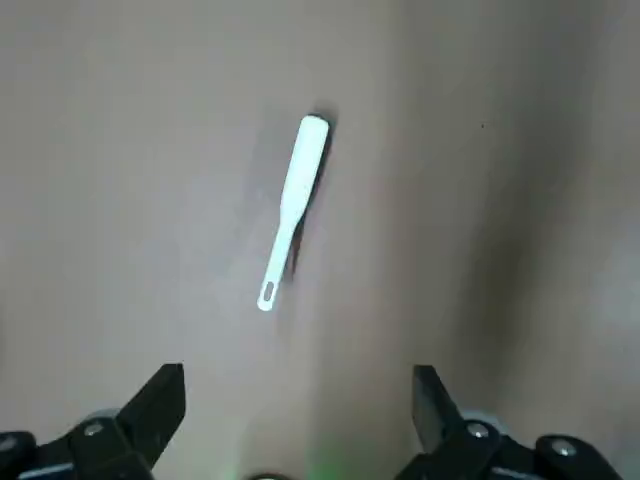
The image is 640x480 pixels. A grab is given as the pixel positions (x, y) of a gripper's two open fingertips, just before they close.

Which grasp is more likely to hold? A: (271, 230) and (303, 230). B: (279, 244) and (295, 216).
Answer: A

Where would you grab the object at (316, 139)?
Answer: [[275, 206], [309, 216]]

